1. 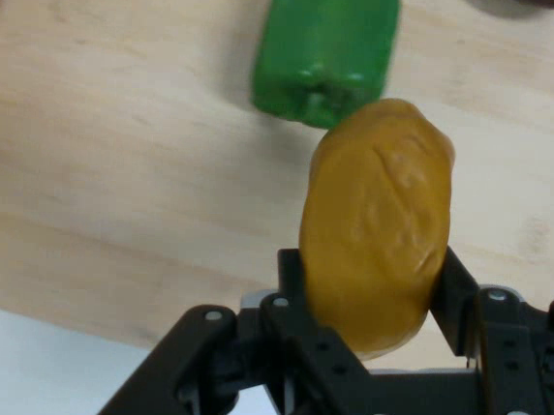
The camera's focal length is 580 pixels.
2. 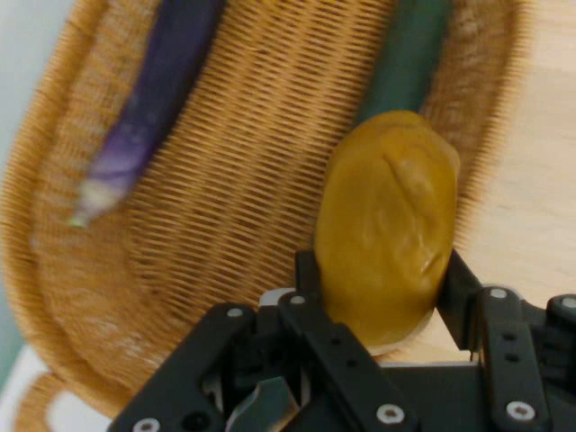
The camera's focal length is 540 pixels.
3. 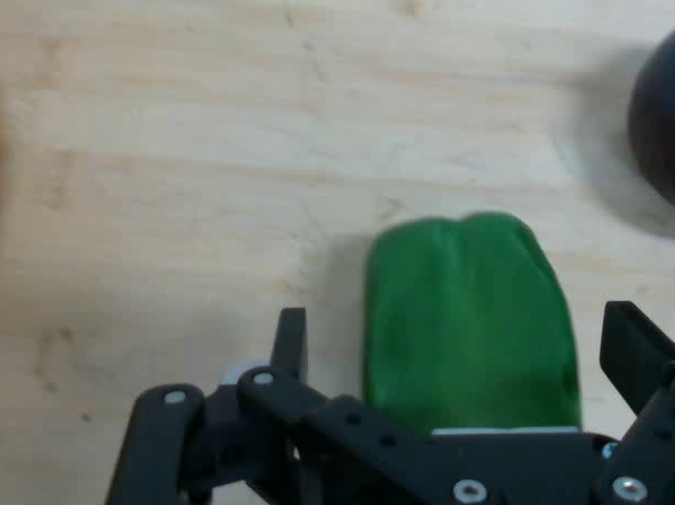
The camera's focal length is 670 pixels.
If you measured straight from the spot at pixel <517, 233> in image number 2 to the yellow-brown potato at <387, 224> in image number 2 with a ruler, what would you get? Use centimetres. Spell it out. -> nineteen centimetres
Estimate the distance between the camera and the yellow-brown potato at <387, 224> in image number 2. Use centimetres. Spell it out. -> seventeen centimetres
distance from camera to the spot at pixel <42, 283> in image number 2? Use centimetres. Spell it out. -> thirty-three centimetres
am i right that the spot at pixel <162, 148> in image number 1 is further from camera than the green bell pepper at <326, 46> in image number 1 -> yes
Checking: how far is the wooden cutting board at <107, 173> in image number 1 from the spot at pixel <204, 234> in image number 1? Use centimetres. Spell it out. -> six centimetres
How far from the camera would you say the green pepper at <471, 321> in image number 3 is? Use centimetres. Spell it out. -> eighteen centimetres
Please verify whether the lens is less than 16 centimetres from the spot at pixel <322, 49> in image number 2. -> no
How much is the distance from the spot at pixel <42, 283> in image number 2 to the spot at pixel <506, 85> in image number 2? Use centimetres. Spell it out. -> twenty-nine centimetres
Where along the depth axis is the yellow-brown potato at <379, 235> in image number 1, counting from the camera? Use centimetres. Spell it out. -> seventeen centimetres
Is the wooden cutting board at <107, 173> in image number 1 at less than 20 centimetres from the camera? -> no
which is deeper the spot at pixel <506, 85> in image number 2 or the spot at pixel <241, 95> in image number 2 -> the spot at pixel <241, 95> in image number 2
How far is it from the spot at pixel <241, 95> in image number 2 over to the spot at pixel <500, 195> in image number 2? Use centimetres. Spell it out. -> eighteen centimetres
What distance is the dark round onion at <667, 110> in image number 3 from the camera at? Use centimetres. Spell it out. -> twenty-two centimetres
